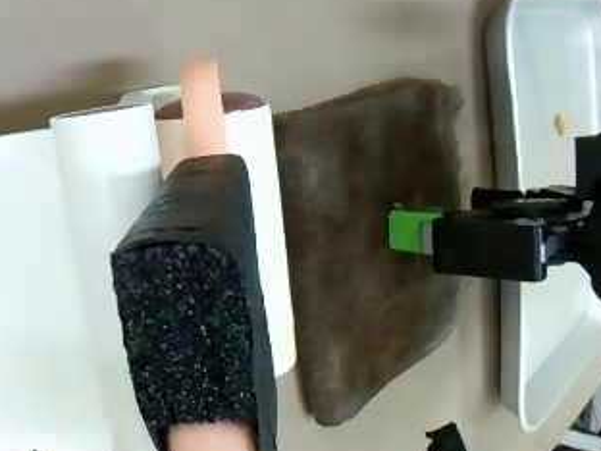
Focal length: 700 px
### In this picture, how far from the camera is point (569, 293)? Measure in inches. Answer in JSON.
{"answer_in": 27.0}

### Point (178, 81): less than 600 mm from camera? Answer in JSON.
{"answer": true}

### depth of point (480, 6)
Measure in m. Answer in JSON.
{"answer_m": 0.494}

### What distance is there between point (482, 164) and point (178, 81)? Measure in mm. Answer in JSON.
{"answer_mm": 290}

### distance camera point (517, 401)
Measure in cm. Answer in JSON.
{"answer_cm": 54.1}

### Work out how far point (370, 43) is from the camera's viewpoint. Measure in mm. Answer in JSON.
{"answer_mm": 387}

